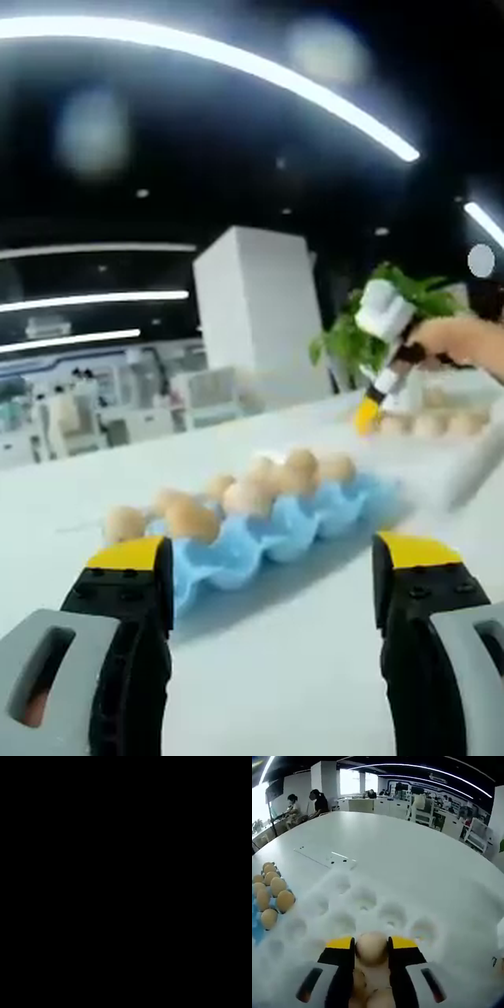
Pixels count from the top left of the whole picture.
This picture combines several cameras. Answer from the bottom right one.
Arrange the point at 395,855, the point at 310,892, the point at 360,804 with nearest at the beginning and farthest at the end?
1. the point at 310,892
2. the point at 395,855
3. the point at 360,804

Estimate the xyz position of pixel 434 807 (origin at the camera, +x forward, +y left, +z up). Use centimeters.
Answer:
(138.7, -97.6, 127.7)

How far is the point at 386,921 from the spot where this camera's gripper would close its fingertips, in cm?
2.4

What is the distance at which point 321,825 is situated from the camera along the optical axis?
21.24 inches

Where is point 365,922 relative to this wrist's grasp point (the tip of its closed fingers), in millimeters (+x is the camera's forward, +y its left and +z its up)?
(17, 20, 5)

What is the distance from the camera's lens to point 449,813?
5.003 ft

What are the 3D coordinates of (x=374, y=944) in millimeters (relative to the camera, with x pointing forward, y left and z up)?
(92, 3, -58)

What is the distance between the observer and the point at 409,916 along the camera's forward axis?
154 millimetres

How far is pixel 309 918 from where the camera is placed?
134mm

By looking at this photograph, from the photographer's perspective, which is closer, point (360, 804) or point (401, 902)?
point (401, 902)

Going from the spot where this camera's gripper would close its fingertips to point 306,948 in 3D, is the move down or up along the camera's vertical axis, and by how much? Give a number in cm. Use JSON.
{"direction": "down", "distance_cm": 2.6}

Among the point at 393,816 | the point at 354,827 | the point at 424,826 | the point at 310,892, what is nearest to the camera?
the point at 310,892

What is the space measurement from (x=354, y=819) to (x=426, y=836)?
0.441 meters

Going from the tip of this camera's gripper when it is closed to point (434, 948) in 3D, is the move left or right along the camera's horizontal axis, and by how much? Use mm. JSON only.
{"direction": "right", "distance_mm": 74}

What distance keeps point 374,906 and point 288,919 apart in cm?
14.3

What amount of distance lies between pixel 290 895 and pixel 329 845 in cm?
25.7

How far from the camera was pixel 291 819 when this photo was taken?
1442 mm

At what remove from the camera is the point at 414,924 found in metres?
0.144

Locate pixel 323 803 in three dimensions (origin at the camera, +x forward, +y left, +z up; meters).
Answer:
(1.576, 1.046, 1.586)

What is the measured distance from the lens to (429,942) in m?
0.125

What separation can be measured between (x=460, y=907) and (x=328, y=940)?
268 millimetres

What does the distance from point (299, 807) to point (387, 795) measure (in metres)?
4.713

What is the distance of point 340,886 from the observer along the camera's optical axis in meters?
0.183

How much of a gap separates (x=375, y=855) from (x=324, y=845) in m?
0.189

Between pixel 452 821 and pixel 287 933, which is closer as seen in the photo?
pixel 287 933

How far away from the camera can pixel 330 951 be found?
0.243 ft
